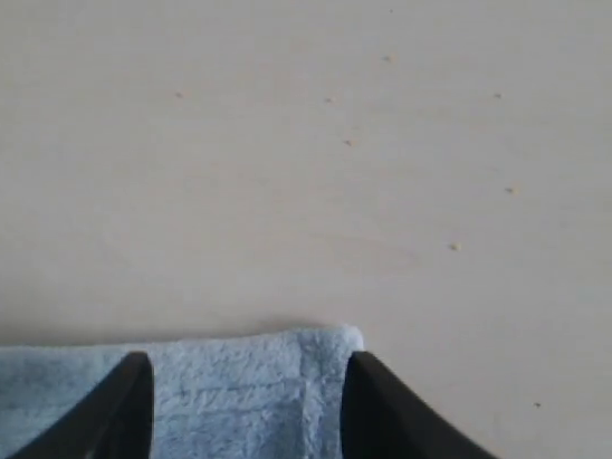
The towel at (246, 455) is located 4.1 centimeters from the end effector's fingertips.
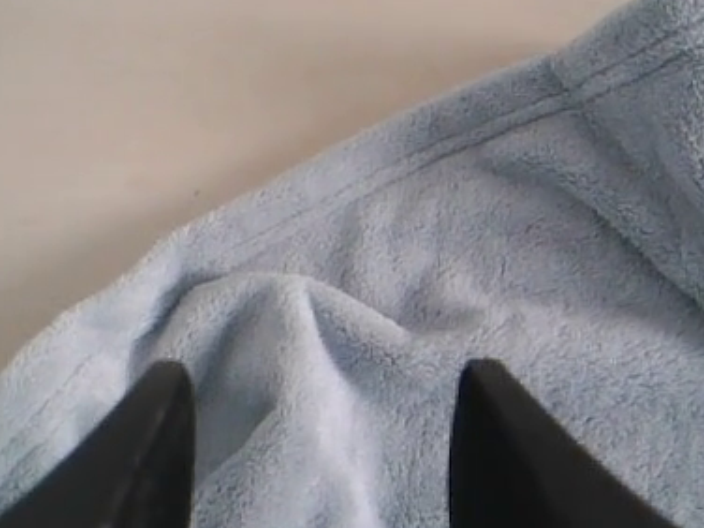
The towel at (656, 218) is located 21.5 centimeters from the end effector's fingertips.
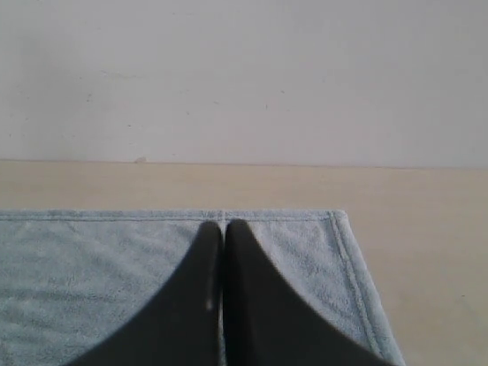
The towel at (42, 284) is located 38.7 centimeters from the end effector's fingertips.
